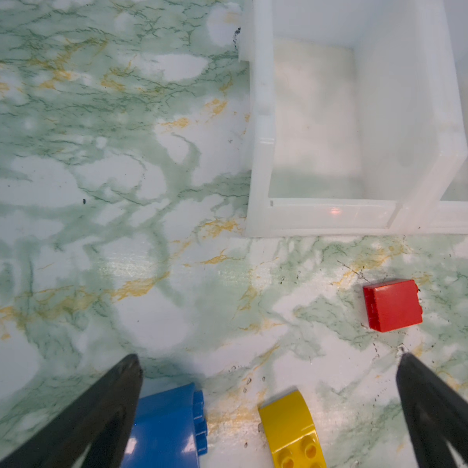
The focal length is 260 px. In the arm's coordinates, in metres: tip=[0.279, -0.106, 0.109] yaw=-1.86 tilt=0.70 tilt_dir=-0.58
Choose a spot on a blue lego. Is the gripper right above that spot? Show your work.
Blue lego: pixel (167, 441)
Spot straight below the gripper: (231, 322)
Error right in the image ~ -0.038 m
Error up in the image ~ -0.052 m
Image right, in the arm's axes = (cos(yaw), sin(yaw)) = (cos(-1.86), sin(-1.86)) = (-0.285, -0.958)
Image up, in the arm's axes = (-sin(yaw), cos(yaw)) = (0.958, -0.285)
Move = error right * image right + error up * image up = -0.038 * (-0.285, -0.958) + (-0.052) * (0.958, -0.285) = (-0.039, 0.051) m
Goal = tip + move = (0.279, -0.106) + (-0.039, 0.051) = (0.240, -0.055) m
Length of the move = sqrt((-0.039)**2 + 0.051**2) = 0.064 m
Lined up (within 0.02 m)? 0.064 >= 0.02, so no
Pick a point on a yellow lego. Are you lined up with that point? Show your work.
Yellow lego: pixel (286, 416)
Spot straight below the gripper: (231, 322)
Error right in the image ~ 0.038 m
Error up in the image ~ -0.057 m
Image right, in the arm's axes = (cos(yaw), sin(yaw)) = (cos(-1.86), sin(-1.86)) = (-0.285, -0.958)
Image up, in the arm's axes = (-sin(yaw), cos(yaw)) = (0.958, -0.285)
Move = error right * image right + error up * image up = 0.038 * (-0.285, -0.958) + (-0.057) * (0.958, -0.285) = (-0.065, -0.020) m
Goal = tip + move = (0.279, -0.106) + (-0.065, -0.020) = (0.214, -0.126) m
Length of the move = sqrt((-0.065)**2 + (-0.020)**2) = 0.068 m
Lined up (within 0.02 m)? 0.068 >= 0.02, so no
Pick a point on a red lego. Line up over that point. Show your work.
Red lego: pixel (393, 306)
Spot straight below the gripper: (231, 322)
Error right in the image ~ 0.124 m
Error up in the image ~ 0.009 m
Image right, in the arm's axes = (cos(yaw), sin(yaw)) = (cos(-1.86), sin(-1.86)) = (-0.285, -0.958)
Image up, in the arm's axes = (-sin(yaw), cos(yaw)) = (0.958, -0.285)
Move = error right * image right + error up * image up = 0.124 * (-0.285, -0.958) + 0.009 * (0.958, -0.285) = (-0.027, -0.121) m
Goal = tip + move = (0.279, -0.106) + (-0.027, -0.121) = (0.252, -0.227) m
Length of the move = sqrt((-0.027)**2 + (-0.121)**2) = 0.124 m
Lined up before the move (within 0.02 m)? 0.124 >= 0.02, so no
